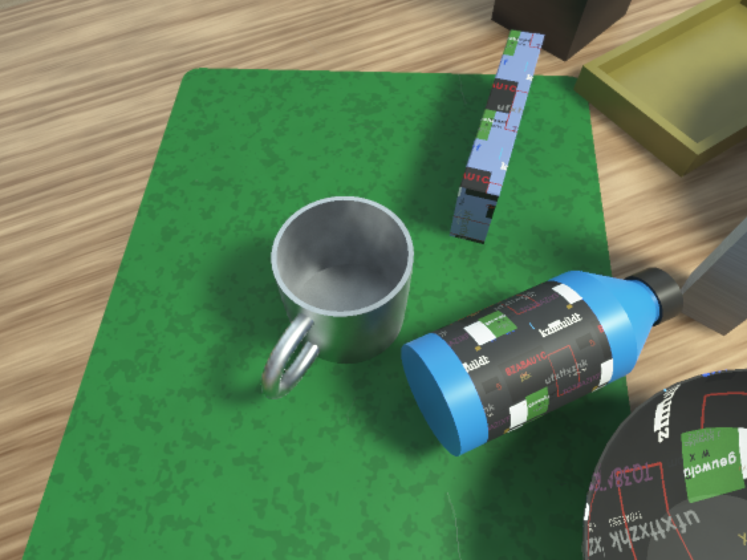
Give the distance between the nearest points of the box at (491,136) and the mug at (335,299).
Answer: 5.0 cm
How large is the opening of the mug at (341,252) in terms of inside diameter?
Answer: 6.9 cm
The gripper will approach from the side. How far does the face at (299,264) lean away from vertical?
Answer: 2°
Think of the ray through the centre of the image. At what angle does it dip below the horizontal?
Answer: 60°
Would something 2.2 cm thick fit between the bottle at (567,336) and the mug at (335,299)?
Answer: no
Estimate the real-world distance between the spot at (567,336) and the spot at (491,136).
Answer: 14.0 cm
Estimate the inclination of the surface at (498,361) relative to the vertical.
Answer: 81°
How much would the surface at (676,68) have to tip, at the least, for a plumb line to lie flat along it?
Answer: 90°
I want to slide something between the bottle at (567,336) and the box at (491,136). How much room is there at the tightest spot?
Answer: 5.3 cm
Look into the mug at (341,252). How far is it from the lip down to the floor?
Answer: 6.4 cm
